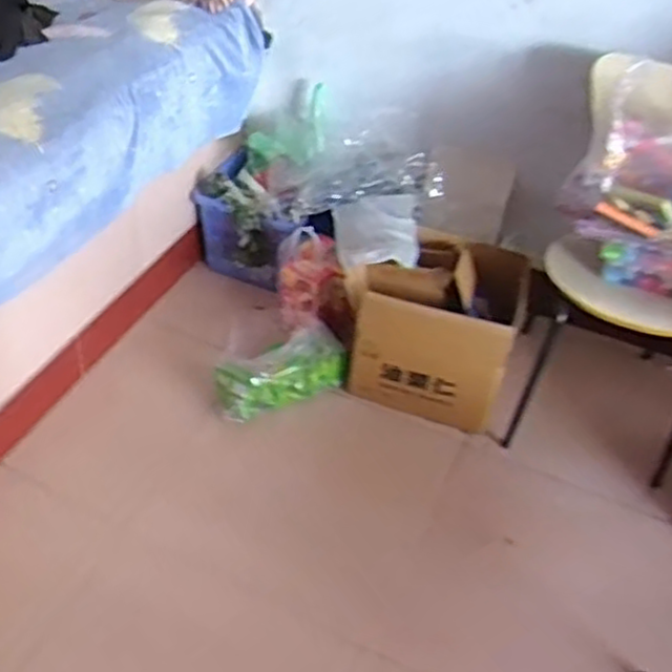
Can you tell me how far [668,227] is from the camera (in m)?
1.63

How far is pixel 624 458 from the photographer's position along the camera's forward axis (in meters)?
2.06

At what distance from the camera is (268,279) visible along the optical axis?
86.67 inches

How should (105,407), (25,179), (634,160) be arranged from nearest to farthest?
1. (25,179)
2. (634,160)
3. (105,407)

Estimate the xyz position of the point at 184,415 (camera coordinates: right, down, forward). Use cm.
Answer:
(-38.0, 19.7, 191.5)

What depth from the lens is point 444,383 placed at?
6.329 feet

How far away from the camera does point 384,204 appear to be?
1.98 metres

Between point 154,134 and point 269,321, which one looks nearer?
point 154,134

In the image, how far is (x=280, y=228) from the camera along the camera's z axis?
2097mm

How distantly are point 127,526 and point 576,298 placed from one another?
1122 mm

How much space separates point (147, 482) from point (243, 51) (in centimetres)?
113.2

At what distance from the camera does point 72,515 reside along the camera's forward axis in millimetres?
1752

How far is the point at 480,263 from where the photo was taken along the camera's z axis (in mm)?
1921

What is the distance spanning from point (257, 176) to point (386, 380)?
0.72 m

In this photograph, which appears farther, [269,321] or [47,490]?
[269,321]

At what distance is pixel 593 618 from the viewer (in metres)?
1.66

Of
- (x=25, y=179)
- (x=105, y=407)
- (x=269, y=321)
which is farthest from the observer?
(x=269, y=321)

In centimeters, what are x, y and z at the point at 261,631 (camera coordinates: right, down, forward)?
(-15.4, 59.8, 159.5)

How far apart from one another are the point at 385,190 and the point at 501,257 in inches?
13.11

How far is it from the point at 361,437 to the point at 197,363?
17.96 inches

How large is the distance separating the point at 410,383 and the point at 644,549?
60.1 centimetres

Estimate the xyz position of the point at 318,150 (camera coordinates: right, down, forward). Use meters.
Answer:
(-0.051, -0.516, 2.152)

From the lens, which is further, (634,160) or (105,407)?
(105,407)
